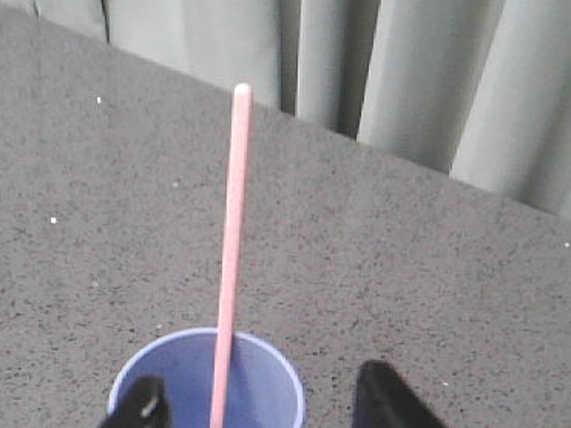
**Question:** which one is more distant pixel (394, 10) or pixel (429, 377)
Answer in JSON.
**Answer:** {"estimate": "pixel (394, 10)"}

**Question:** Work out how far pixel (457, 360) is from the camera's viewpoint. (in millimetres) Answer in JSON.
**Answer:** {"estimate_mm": 468}

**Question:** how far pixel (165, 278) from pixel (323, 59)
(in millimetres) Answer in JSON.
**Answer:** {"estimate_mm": 246}

